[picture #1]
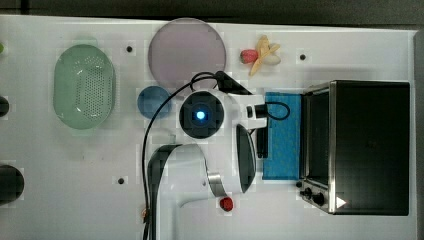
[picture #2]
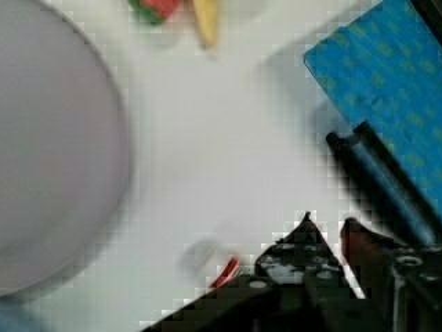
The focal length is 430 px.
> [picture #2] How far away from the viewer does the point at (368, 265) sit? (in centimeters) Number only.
14.1
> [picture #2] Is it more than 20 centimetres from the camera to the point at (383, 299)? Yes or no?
No
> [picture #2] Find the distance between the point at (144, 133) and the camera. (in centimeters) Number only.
37.4
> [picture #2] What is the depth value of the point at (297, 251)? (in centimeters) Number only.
13.3
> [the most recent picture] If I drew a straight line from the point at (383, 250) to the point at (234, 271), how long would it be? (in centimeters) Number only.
26.5
